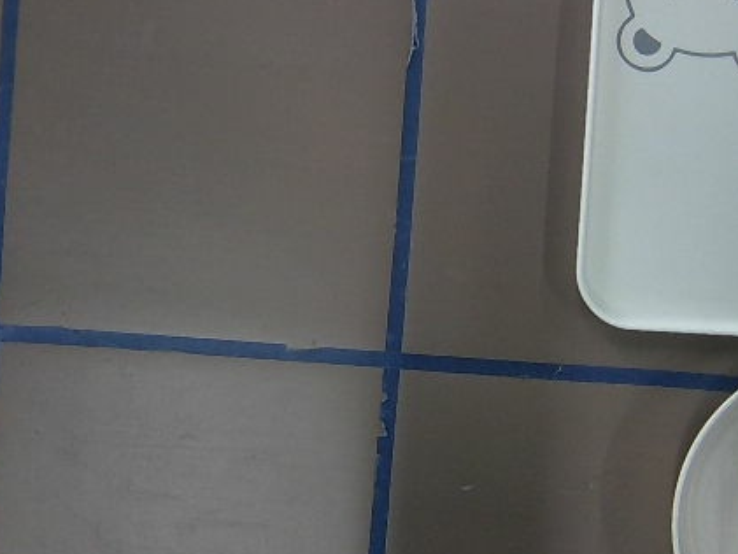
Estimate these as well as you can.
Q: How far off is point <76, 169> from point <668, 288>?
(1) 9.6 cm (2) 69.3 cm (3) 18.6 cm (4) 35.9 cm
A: 4
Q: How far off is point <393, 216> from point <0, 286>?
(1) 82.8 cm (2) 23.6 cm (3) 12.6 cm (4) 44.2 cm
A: 2
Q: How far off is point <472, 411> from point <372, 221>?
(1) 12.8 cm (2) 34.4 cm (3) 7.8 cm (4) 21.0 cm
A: 1
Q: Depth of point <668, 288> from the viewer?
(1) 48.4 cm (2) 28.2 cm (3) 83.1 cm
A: 1
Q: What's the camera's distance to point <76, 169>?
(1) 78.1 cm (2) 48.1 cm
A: 2
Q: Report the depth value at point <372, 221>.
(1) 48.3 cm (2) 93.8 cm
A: 1
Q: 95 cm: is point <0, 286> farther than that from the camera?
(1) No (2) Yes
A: 1
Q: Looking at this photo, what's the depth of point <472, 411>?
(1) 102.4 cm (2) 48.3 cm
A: 2
